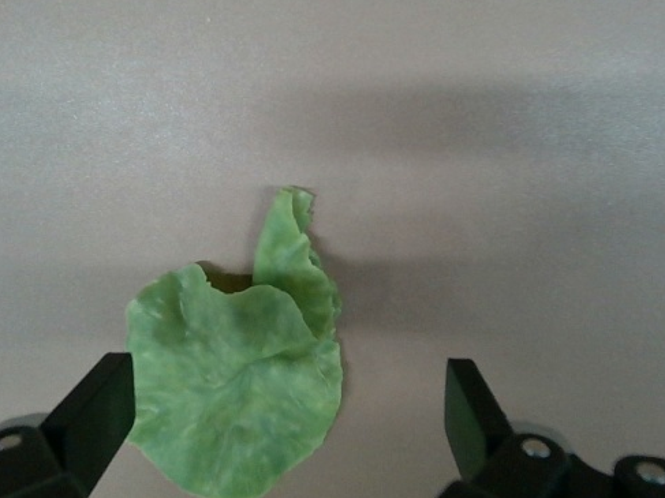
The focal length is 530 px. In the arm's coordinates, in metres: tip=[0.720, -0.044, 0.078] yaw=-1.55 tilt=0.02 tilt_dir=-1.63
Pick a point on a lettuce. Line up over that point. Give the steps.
Lettuce: pixel (242, 397)
Where the gripper would land: (297, 318)
Offset right in the picture ≈ -0.028 m
Offset up in the picture ≈ -0.045 m
Picture right, in the arm's axes = (cos(yaw), sin(yaw)) = (cos(-1.55), sin(-1.55)) = (0.021, -1.000)
Picture up, in the arm's axes = (-sin(yaw), cos(yaw)) = (1.000, 0.021)
Move = offset right × picture right + offset up × picture up = -0.028 × (0.021, -1.000) + (-0.045) × (1.000, 0.021) = (-0.046, 0.027) m
New position = tip + move = (0.720, -0.044) + (-0.046, 0.027) = (0.674, -0.017) m
Distance to move = √((-0.046)² + 0.027²) = 0.053 m
Lined up before the move (within 0.02 m)? 0.053 ≥ 0.02, so no
